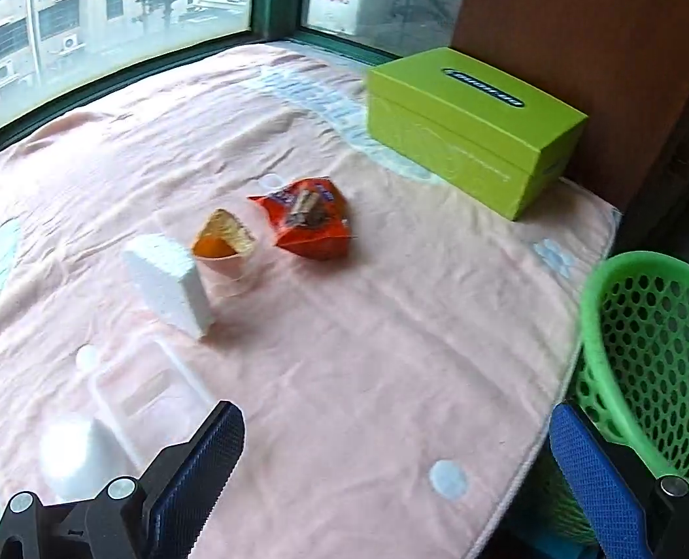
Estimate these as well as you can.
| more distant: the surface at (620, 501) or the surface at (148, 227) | The surface at (148, 227). |
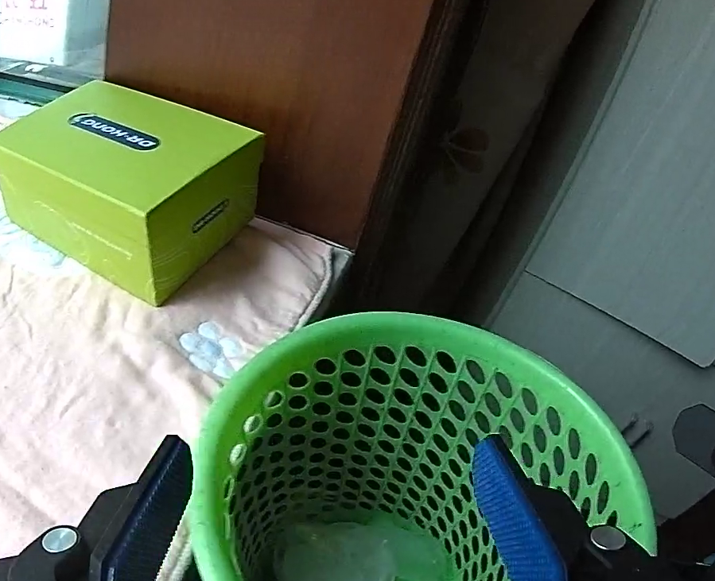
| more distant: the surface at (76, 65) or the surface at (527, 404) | The surface at (76, 65). |
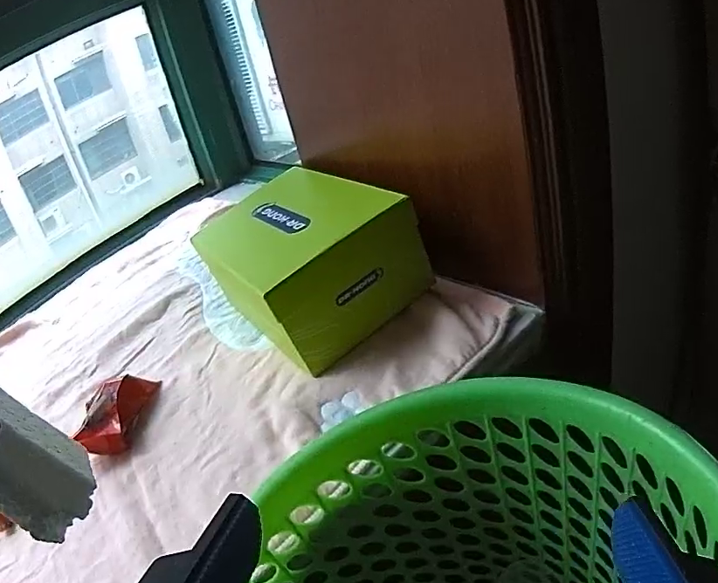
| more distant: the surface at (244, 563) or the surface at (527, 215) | The surface at (527, 215). |
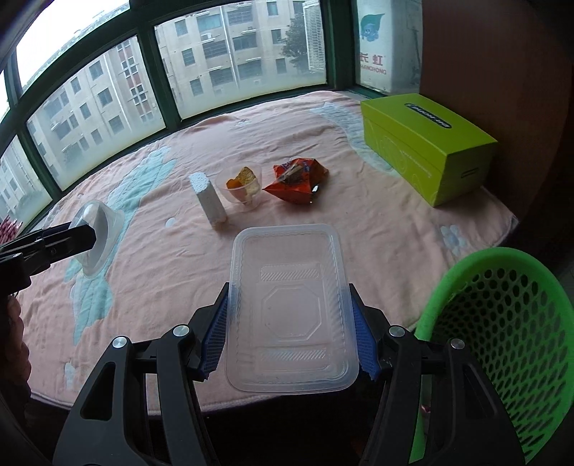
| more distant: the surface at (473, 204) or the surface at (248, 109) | The surface at (248, 109). |
